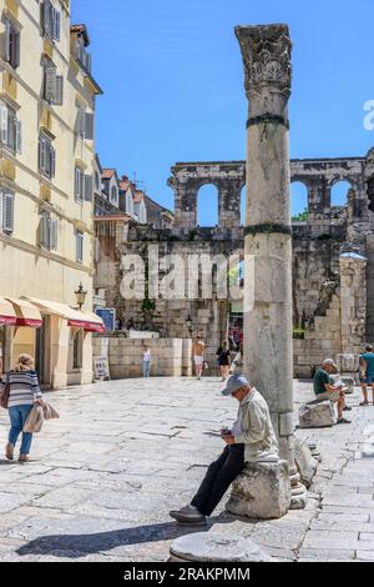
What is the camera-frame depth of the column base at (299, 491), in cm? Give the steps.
Edges: (297, 472), (298, 509)
Physical size across the view ≈ 36.9 cm
Size in the image = sqrt((298 - 297)^2 + (509 - 472)^2) = 37 px
Focal length ≈ 710 px
Depth = focal length * physical size / size in the image = 710 * 36.9 / 37 = 708.1 cm
